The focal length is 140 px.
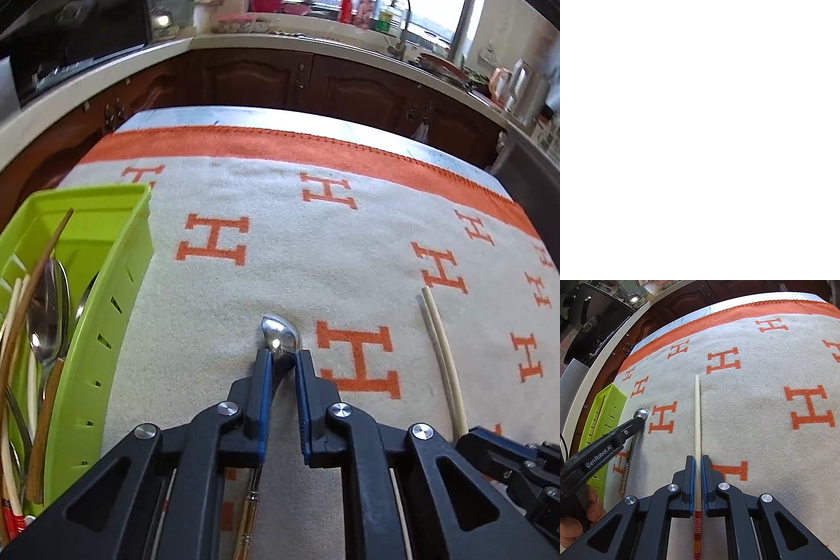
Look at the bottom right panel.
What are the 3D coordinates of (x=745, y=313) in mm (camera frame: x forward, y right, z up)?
(199, 90, 210)

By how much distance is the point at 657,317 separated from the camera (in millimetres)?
646

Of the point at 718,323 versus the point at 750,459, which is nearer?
the point at 750,459

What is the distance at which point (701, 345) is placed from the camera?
0.210 metres

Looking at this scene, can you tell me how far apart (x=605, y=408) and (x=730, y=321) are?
11.33 inches

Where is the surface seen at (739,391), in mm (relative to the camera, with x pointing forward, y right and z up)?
(140, 43, 31)

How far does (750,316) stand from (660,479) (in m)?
0.298

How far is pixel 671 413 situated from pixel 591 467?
118mm

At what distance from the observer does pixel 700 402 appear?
160mm

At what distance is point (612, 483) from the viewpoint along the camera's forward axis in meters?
0.187

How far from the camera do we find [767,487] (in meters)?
0.092

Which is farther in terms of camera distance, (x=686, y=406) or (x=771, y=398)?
(x=686, y=406)

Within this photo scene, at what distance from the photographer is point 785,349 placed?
5.15 inches

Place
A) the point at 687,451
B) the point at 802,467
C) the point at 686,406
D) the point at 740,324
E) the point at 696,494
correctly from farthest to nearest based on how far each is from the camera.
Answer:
the point at 740,324
the point at 686,406
the point at 687,451
the point at 696,494
the point at 802,467

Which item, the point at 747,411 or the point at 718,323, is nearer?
the point at 747,411

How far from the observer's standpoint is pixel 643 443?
0.599 feet

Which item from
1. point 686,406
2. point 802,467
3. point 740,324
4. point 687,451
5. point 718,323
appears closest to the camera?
point 802,467

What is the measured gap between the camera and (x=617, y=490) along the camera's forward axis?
0.577 ft

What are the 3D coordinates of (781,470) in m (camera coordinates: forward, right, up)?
(0.092, 0.067, -0.040)

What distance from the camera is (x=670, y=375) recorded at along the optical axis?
8.47 inches

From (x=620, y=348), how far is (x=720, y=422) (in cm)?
56.6

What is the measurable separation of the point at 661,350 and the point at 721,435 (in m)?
0.254

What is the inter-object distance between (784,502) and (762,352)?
16.5 centimetres
